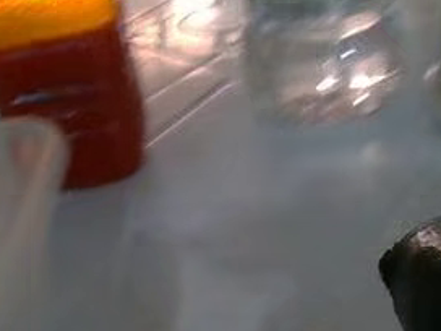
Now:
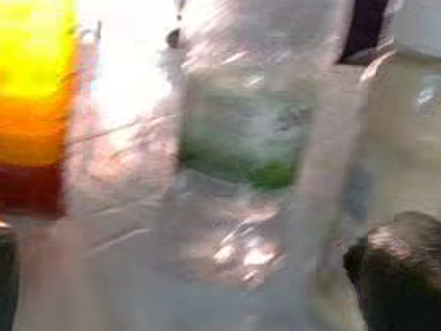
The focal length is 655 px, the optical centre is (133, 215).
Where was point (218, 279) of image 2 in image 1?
[324, 115]
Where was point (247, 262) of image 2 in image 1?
[354, 85]
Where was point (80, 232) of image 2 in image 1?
[161, 106]
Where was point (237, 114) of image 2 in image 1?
out of view
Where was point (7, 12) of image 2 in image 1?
out of view
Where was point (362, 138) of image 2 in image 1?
out of view
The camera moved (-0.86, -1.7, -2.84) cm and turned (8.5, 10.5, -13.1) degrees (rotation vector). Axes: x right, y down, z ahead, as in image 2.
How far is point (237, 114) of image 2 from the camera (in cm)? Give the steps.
Same point in image 1: out of view, so can't triangulate
Depth ≈ 27.1 cm
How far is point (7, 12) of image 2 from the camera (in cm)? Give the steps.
Same point in image 1: out of view, so can't triangulate
Depth ≈ 23.8 cm
